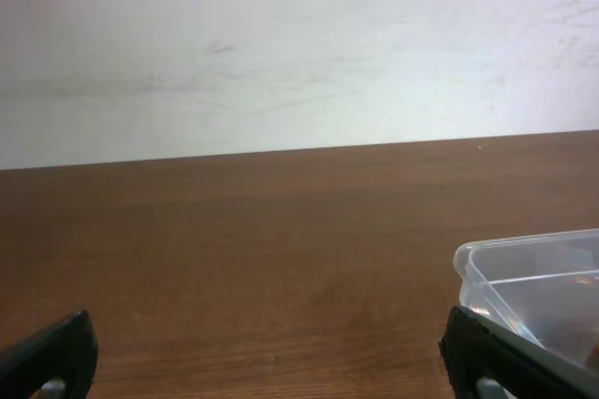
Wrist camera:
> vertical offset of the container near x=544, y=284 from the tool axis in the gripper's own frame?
0.096 m down
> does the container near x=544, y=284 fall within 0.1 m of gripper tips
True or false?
false
